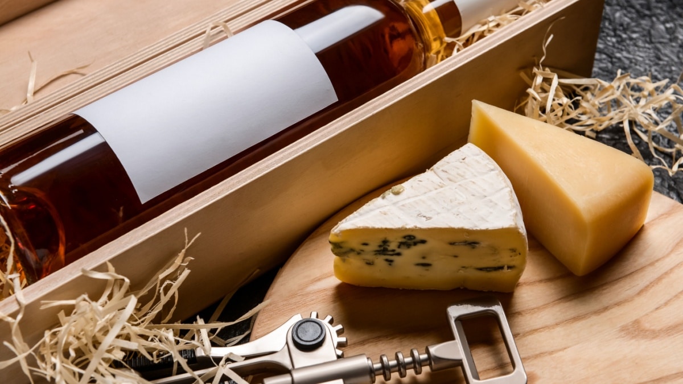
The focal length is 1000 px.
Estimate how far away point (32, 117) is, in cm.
55.7
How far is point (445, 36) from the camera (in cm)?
57.6
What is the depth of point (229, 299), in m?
0.551
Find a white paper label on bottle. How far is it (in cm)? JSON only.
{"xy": [212, 106], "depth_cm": 50.8}
